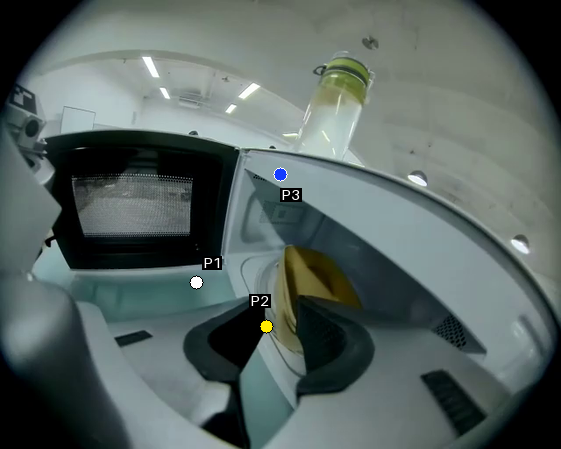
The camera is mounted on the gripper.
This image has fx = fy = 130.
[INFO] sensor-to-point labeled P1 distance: 23 centimeters
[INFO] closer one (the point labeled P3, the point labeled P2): the point labeled P3
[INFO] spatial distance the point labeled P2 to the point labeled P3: 20 centimeters
